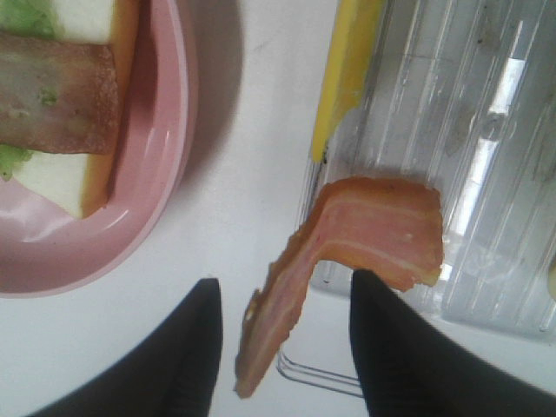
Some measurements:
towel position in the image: no towel in this image
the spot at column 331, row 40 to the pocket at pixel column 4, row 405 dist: no pocket visible
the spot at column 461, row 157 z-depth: 175 millimetres
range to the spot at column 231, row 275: 213 millimetres
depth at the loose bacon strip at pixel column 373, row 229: 179 millimetres
